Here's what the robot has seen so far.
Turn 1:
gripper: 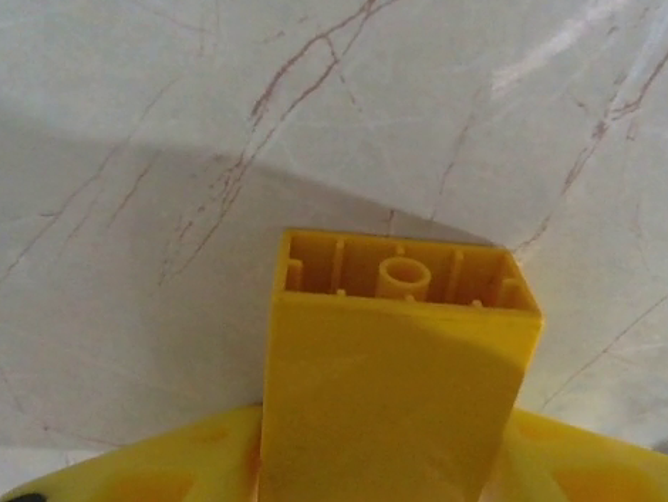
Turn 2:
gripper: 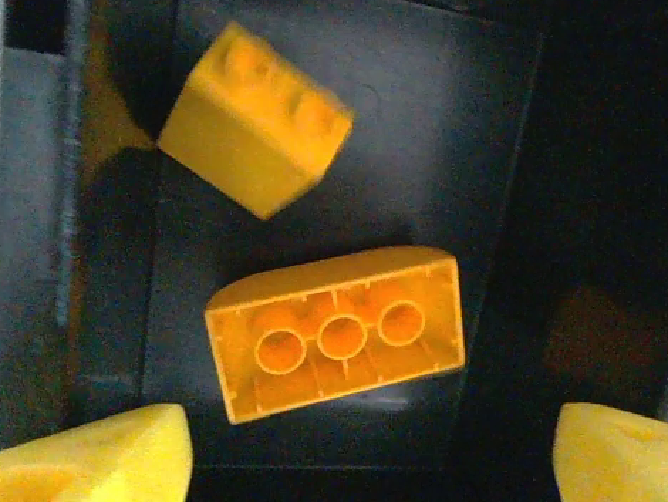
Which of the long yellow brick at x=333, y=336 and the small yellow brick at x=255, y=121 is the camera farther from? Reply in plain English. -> I'd go with the long yellow brick.
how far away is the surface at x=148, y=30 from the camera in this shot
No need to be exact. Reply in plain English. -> The depth is 0.11 m.
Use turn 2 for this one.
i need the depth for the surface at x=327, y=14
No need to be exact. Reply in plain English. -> Close to 0.14 m.
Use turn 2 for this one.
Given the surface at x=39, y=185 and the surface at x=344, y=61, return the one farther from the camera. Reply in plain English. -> The surface at x=344, y=61, by depth.
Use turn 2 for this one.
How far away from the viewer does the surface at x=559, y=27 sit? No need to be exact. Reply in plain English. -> The camera is 0.14 m from the surface at x=559, y=27.
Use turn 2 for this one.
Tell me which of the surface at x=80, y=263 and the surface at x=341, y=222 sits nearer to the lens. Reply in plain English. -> The surface at x=80, y=263 is closer.
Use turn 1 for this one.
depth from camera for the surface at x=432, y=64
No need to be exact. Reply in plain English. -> Looks like 0.06 m.
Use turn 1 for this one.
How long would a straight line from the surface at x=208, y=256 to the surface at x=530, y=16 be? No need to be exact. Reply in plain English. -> About 0.05 m apart.
